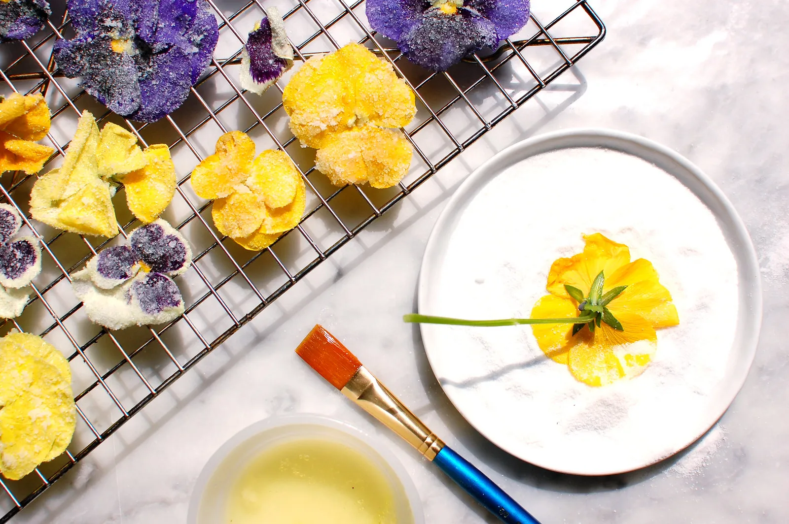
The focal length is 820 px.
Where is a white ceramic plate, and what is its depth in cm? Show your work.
Pixel: (508, 358)
Endpoints: (437, 221), (719, 415)
Size in pixels = √((719 − 437)² + (415 − 221)²) = 342 px
Actual size ≈ 12.5 cm
Distance from the camera = focal length × actual size / size in pixels = 820 × 12.5 / 342 = 30.0 cm
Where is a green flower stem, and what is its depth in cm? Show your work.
Pixel: (492, 322)
Endpoints: (402, 317), (593, 319)
Size in pixels = √((593 − 402)² + (319 − 317)²) = 191 px
Actual size ≈ 6.2 cm
Distance from the camera = focal length × actual size / size in pixels = 820 × 6.2 / 191 = 26.6 cm
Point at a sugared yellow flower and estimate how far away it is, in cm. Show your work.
Pixel: (626, 307)
Endpoints: (590, 384), (618, 244)
Size in pixels = √((618 − 590)² + (384 − 244)²) = 143 px
Actual size ≈ 5.2 cm
Distance from the camera = focal length × actual size / size in pixels = 820 × 5.2 / 143 = 29.8 cm
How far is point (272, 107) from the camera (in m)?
0.313
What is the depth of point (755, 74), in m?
0.318
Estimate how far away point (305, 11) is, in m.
0.316
